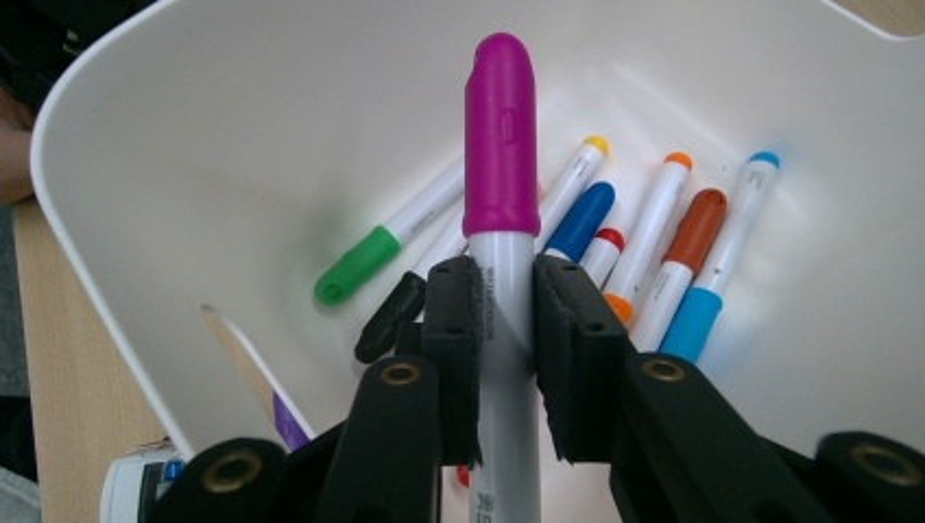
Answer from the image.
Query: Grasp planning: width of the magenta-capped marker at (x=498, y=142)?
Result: 1.6cm
